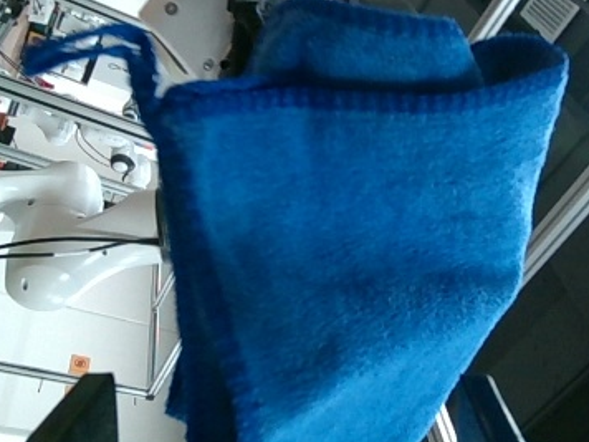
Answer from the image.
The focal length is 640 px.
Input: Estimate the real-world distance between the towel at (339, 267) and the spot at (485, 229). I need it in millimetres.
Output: approx 49 mm
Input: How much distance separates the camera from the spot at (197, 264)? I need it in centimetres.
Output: Somewhere near 16.2 cm.
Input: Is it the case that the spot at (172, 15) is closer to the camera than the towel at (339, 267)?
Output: No.
